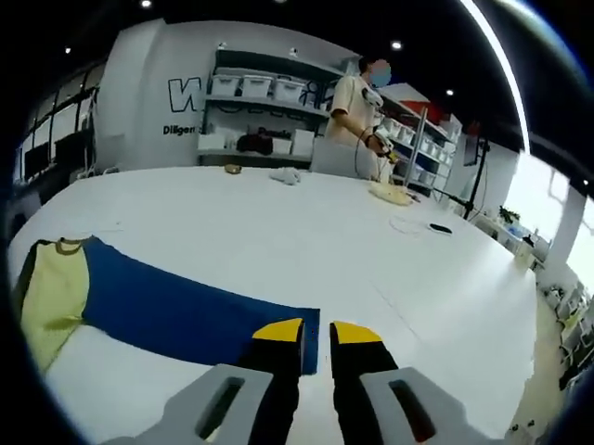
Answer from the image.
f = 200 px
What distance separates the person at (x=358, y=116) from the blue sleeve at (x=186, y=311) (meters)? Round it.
Roughly 1.32 m
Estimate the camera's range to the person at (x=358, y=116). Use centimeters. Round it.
Roughly 108 cm
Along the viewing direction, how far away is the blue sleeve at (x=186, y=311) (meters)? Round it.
Roughly 0.18 m
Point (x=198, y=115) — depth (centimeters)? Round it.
Roughly 174 cm
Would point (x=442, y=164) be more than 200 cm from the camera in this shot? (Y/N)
Y
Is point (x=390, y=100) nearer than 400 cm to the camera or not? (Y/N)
Y
